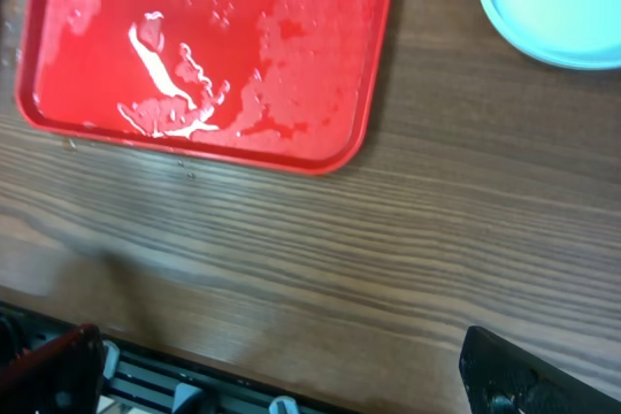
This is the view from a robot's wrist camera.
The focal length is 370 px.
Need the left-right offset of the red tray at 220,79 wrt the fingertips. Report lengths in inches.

2.6 left

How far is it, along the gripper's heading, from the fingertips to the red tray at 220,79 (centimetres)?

33.3

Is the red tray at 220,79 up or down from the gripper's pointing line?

up

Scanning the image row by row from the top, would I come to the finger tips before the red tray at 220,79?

no

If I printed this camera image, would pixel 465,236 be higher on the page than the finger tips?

yes

